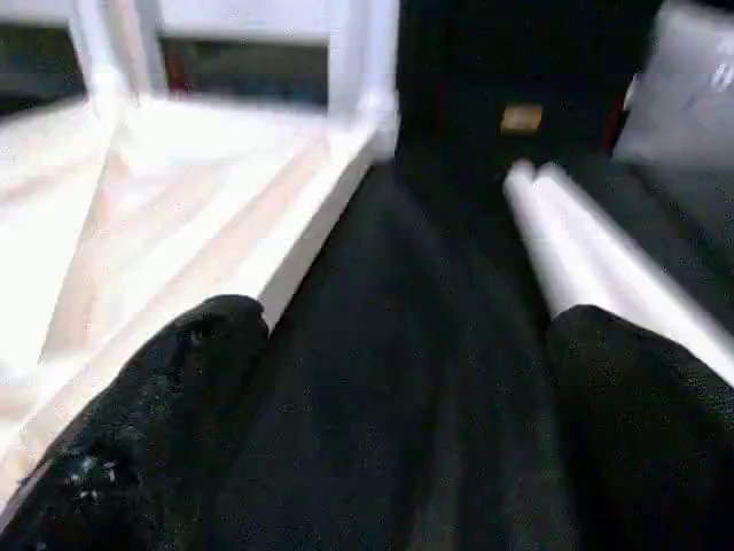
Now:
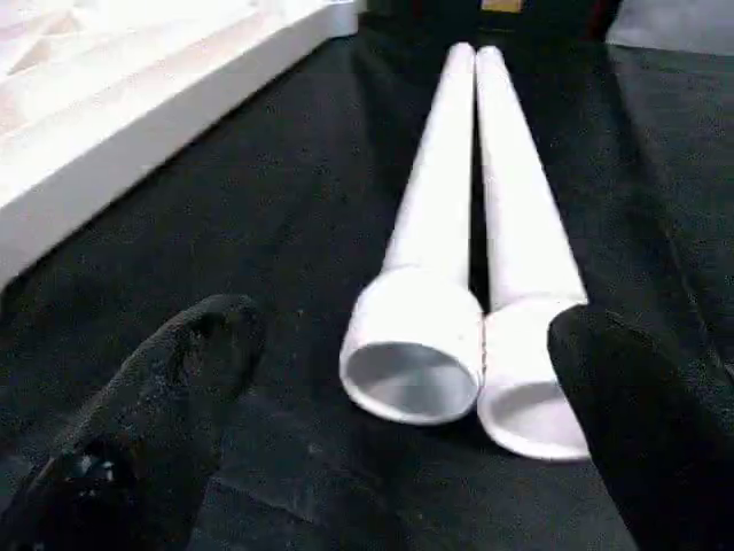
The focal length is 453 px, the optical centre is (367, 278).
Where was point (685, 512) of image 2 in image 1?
on the gripper
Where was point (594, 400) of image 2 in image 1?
on the gripper
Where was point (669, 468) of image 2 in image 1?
on the gripper
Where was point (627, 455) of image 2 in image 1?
on the gripper
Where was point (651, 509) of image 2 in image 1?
on the gripper
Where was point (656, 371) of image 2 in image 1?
on the gripper
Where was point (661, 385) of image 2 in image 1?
on the gripper
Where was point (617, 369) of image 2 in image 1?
on the gripper
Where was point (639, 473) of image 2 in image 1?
on the gripper
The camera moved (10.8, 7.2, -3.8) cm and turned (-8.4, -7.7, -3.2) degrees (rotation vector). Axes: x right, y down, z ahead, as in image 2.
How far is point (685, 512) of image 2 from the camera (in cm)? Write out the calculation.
Match in image 1: it moves with the camera, so can't triangulate
Estimated depth ~ 5.9 cm
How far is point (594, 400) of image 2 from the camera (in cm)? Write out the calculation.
Match in image 1: it moves with the camera, so can't triangulate
Estimated depth ~ 7.8 cm
